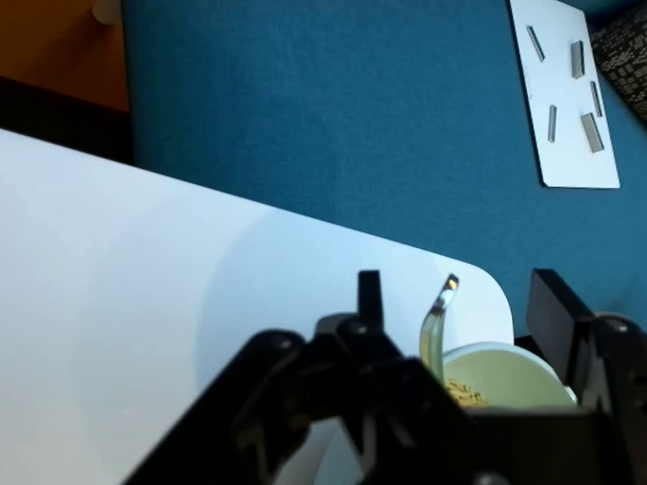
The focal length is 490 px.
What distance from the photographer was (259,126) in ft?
1.564

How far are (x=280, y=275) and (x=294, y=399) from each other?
13.2 centimetres

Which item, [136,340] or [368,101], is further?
[368,101]

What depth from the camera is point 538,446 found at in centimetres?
8.4

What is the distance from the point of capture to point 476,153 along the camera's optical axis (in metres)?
0.619

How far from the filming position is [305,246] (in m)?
0.255

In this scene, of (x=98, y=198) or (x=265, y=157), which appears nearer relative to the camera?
(x=98, y=198)

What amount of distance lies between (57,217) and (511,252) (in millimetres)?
541

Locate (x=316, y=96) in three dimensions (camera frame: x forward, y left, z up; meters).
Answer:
(0.511, 0.007, 0.150)

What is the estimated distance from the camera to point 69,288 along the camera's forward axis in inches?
7.75

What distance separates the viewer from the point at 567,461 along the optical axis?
8.1 centimetres

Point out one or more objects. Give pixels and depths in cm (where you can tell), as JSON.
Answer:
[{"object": "long blue sofa", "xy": [333, 100], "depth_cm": 52.1}, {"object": "spoon", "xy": [431, 336]}]

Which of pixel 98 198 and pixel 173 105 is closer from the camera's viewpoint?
pixel 98 198

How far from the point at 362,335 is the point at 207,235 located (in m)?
0.128

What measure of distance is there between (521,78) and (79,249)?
682 mm

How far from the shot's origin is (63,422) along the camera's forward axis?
187 millimetres

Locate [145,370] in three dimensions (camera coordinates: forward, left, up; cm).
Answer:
(20.4, 7.1, -5.1)

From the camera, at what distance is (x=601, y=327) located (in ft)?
0.386
